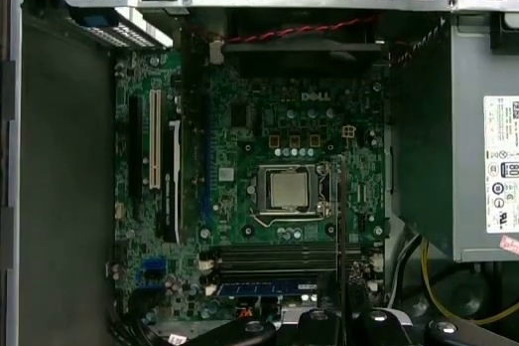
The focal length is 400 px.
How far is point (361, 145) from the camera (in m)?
0.360
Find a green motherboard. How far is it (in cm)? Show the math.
Position in the image: (230, 161)
Opposite edges: (115, 184), (384, 188)
Apparent size = sqrt((384 - 115)^2 + (188 - 184)^2) = 269 px
Actual size: about 24.2 cm
Distance from the camera = focal length * actual size / apparent size = 400 * 24.2 / 269 = 36.0 cm
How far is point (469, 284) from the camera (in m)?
0.373
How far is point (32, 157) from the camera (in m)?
0.244
